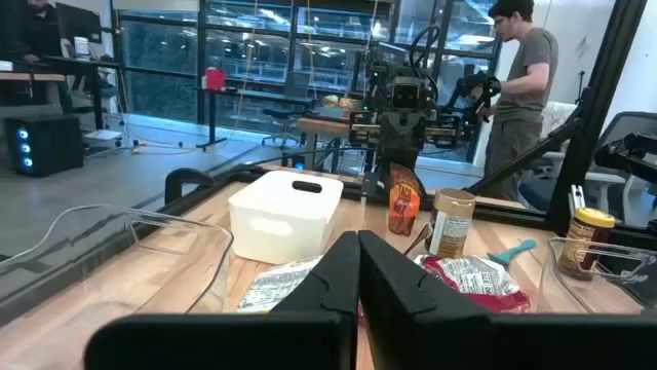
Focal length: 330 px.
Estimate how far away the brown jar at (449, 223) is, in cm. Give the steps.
Physical size ≈ 5.0 cm
Edge pixels: (434, 222), (469, 226)
Apparent size = √((469 − 434)² + (226 − 222)²) = 35 px
Distance = focal length × physical size ÷ apparent size = 330 × 5.0 ÷ 35 = 47.1 cm
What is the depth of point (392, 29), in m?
4.150
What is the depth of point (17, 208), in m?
2.294
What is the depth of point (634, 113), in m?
1.931
